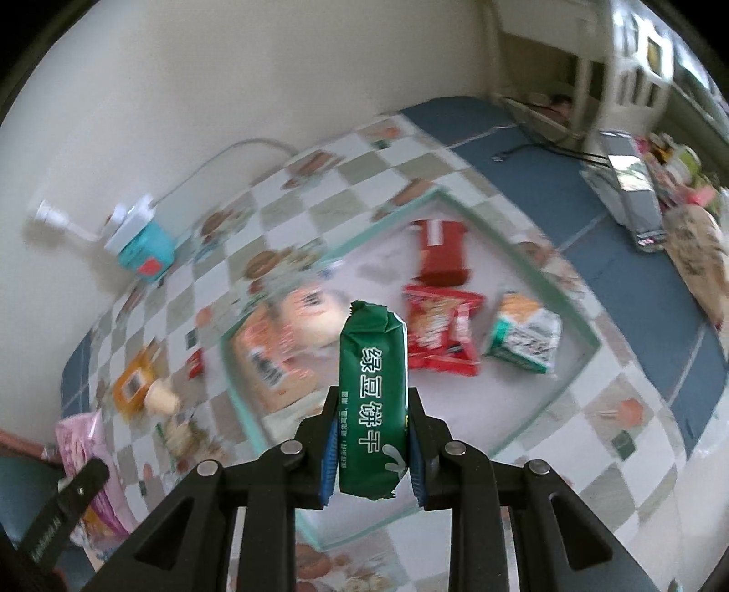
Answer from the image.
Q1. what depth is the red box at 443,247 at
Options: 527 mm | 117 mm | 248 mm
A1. 248 mm

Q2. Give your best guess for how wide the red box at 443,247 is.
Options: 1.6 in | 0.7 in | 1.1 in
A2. 1.6 in

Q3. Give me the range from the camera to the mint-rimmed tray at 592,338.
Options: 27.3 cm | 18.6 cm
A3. 18.6 cm

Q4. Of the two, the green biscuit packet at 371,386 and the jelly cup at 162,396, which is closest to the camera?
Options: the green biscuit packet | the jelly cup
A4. the green biscuit packet

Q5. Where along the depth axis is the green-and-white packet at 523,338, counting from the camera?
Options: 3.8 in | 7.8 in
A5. 7.8 in

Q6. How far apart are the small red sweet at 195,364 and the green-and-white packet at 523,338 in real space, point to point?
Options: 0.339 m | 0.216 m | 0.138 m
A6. 0.339 m

